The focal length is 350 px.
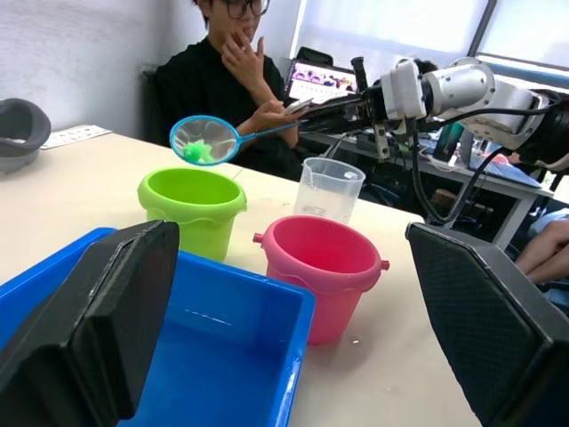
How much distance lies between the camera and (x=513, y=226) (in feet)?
3.977

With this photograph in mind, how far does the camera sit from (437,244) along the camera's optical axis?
0.277ft

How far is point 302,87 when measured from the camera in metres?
1.467

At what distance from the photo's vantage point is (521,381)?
0.059 m

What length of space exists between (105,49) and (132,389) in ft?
2.898

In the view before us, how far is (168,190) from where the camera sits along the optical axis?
0.391 meters

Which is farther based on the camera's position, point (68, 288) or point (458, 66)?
point (458, 66)

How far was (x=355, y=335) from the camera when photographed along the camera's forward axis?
338 mm

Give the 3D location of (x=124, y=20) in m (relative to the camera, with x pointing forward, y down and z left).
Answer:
(0.800, -0.446, 0.369)

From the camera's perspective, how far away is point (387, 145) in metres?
0.353

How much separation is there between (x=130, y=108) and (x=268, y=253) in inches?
30.26

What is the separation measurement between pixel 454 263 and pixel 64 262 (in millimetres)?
257

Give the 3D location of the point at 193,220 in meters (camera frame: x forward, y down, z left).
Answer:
(0.329, 0.007, 0.086)

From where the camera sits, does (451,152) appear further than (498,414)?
Yes

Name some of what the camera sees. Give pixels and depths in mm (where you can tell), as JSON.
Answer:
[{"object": "clear cup", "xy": [327, 189]}, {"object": "person", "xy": [236, 80], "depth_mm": 922}]

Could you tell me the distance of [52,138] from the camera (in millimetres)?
647

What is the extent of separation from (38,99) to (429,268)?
0.773 metres

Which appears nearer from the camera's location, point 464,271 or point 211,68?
point 464,271
